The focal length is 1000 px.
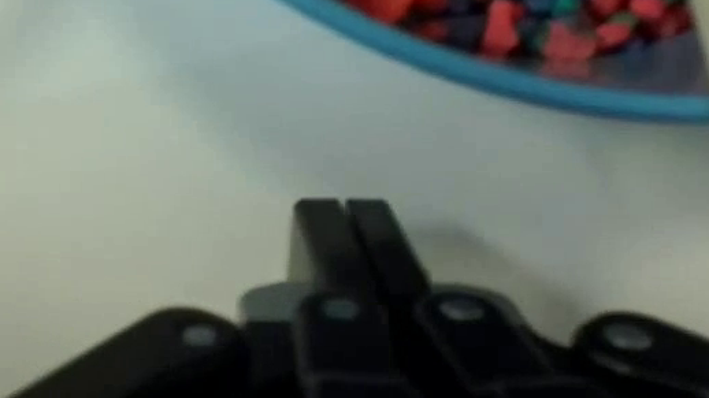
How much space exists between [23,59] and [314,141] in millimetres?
54

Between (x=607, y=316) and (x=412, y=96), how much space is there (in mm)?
65

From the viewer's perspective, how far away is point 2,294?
0.165 m

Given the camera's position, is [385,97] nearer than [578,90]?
No

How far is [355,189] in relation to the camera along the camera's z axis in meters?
0.182

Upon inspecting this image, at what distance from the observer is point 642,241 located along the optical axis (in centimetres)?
19.2

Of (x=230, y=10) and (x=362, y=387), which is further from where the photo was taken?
(x=230, y=10)

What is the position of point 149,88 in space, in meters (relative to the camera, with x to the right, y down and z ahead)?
(-0.036, -0.020, 0.176)

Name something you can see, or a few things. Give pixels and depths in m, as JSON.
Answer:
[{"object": "blue bowl", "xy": [587, 100], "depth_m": 0.120}]

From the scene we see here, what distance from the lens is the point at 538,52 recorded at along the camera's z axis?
163 millimetres

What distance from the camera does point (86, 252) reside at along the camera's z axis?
17.0cm

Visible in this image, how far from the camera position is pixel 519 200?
18.8cm

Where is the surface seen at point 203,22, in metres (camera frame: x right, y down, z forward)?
(-0.027, -0.032, 0.180)

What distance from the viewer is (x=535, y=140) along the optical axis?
0.191 metres

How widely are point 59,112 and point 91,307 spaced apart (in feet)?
0.115

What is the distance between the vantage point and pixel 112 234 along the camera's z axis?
6.73 inches

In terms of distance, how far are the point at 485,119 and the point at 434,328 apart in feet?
0.226
